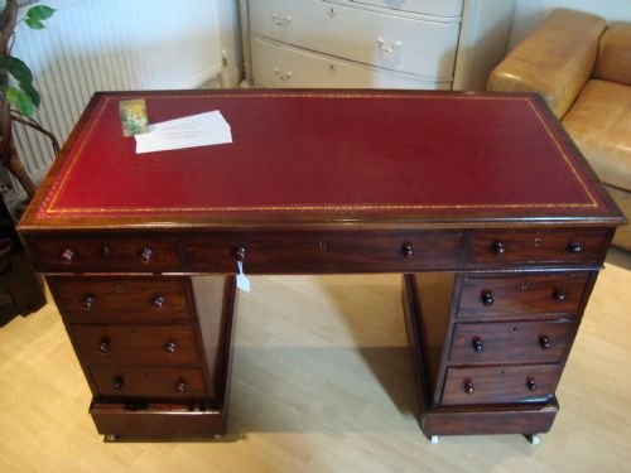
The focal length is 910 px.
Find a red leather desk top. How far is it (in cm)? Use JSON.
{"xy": [328, 162], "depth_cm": 200.6}
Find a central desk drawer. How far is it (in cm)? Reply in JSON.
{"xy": [323, 252], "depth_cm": 191.4}
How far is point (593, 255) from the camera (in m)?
1.93
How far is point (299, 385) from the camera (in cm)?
244.9
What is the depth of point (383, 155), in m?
2.03
